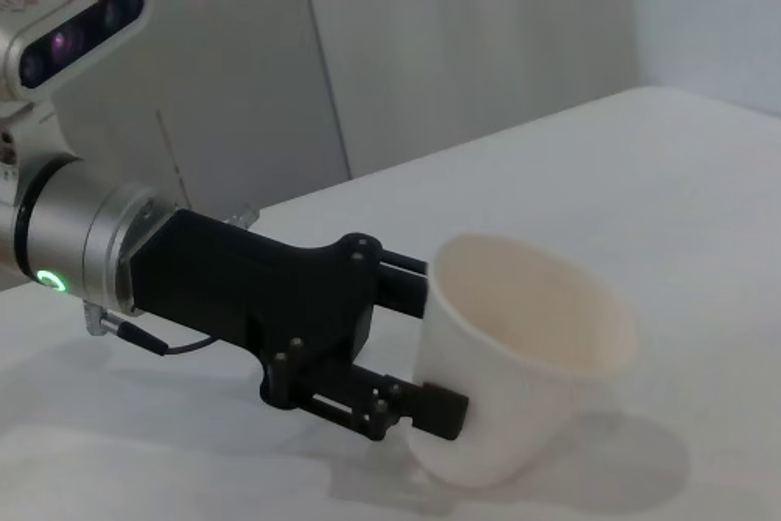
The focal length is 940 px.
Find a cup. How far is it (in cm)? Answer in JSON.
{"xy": [528, 335], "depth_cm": 37.7}
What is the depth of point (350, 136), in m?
2.038
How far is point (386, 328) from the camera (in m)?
0.519
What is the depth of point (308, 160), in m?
2.114
